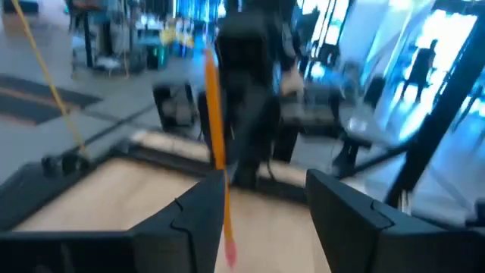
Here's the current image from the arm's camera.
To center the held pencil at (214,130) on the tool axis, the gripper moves three centimetres left and zero centimetres up.
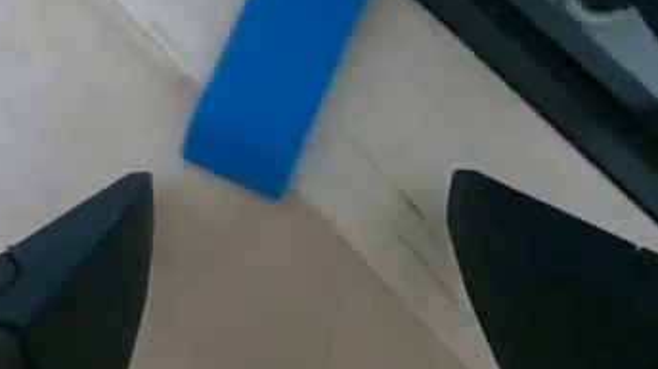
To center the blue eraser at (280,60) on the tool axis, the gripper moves zero centimetres left and two centimetres up.
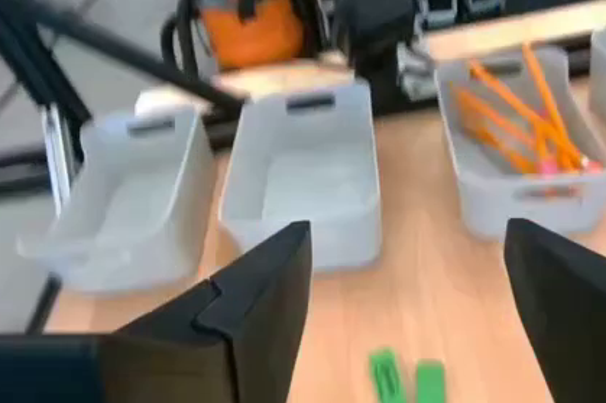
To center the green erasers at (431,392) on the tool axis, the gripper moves four centimetres right and twenty-two centimetres down.
